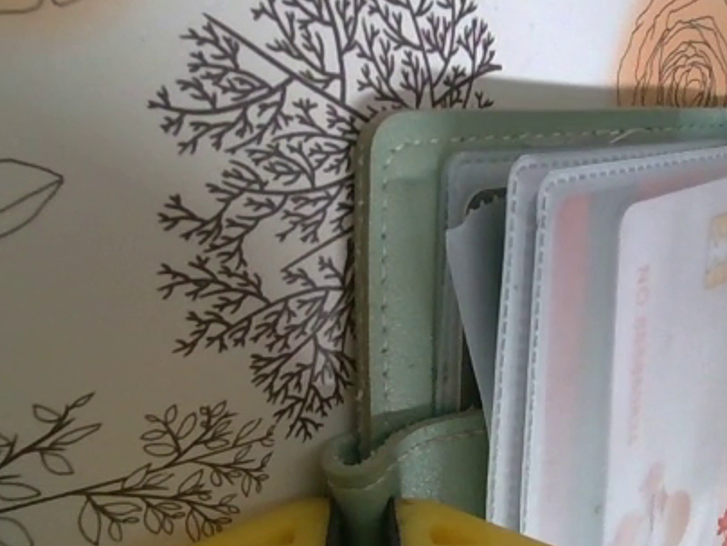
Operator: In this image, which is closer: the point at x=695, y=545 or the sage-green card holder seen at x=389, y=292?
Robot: the sage-green card holder seen at x=389, y=292
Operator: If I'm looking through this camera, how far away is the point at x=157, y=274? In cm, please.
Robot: 7.4 cm
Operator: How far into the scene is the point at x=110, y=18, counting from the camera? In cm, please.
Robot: 6.6 cm
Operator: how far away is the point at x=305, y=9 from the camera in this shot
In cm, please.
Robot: 7.7 cm
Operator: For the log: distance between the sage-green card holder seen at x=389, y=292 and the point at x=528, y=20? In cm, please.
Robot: 4.1 cm
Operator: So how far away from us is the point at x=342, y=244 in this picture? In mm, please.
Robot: 86 mm
